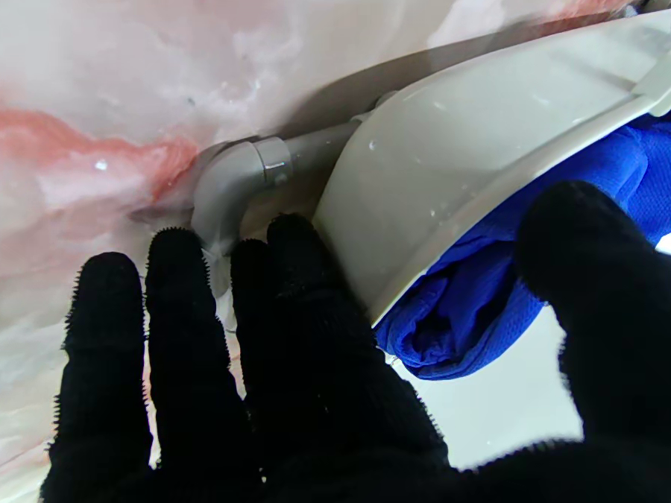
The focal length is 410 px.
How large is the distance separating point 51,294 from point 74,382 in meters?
0.063

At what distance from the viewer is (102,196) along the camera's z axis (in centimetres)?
11.3

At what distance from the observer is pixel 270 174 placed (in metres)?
0.124

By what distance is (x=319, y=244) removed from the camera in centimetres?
11.6

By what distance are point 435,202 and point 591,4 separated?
0.193 meters

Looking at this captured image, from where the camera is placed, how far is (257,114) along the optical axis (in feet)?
0.418

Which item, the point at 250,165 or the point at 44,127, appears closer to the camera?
the point at 44,127

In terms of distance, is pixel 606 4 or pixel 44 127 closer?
pixel 44 127

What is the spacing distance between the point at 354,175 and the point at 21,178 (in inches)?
3.41

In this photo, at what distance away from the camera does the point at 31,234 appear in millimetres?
108

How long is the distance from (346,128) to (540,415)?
51.4 cm

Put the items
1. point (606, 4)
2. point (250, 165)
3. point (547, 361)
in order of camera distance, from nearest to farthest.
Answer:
1. point (250, 165)
2. point (606, 4)
3. point (547, 361)

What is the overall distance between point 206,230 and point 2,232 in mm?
56

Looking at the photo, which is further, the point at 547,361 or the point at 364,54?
the point at 547,361

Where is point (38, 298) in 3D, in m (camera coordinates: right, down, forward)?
(-0.101, 0.016, 0.128)

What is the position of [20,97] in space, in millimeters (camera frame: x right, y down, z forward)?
(-68, -33, 80)

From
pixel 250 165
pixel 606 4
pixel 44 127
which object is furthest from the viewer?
pixel 606 4

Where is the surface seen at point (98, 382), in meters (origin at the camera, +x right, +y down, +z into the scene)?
(-0.052, 0.029, 0.085)

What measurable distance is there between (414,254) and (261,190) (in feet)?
0.176

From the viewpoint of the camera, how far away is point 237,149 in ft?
0.406

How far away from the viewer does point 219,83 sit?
0.360ft

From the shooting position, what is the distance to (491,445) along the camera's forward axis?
0.500 meters

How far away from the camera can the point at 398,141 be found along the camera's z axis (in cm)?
10.9
